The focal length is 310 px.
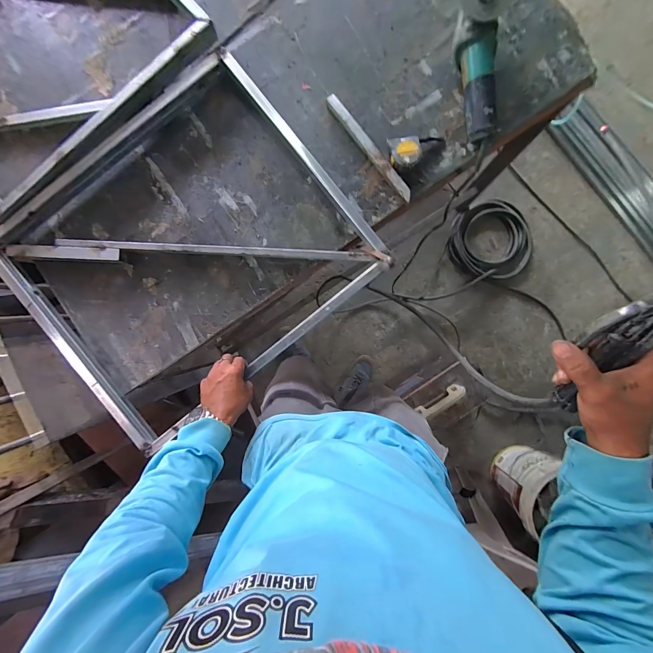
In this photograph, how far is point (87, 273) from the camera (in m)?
0.67

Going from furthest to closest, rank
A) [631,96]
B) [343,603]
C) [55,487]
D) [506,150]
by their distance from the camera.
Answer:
[631,96] → [506,150] → [55,487] → [343,603]

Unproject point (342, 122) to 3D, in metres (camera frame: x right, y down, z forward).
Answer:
(0.034, -0.426, 0.655)

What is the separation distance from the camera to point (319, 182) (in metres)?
0.66

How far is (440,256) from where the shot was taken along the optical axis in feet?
4.42

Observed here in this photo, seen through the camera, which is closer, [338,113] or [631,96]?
[338,113]

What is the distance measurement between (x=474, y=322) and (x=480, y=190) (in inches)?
20.82

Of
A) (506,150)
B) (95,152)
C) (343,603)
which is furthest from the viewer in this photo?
(506,150)

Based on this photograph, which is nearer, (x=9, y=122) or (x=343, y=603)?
(x=343, y=603)

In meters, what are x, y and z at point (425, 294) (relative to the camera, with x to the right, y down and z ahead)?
(0.429, -0.139, 1.344)

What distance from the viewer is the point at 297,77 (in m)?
0.67

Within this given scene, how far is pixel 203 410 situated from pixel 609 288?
66.48 inches

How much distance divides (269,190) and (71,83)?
19.63 inches

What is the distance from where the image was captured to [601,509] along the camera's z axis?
304mm

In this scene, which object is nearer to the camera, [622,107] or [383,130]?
[383,130]

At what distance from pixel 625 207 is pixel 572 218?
8.65 inches

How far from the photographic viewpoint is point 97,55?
27.33 inches

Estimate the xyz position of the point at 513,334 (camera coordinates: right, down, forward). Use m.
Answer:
(0.815, 0.034, 1.343)

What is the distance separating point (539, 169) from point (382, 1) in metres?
1.08

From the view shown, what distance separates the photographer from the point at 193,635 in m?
0.18

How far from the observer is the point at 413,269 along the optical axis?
4.369 feet

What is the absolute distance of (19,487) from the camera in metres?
0.74

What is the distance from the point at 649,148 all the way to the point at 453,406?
137.5 cm
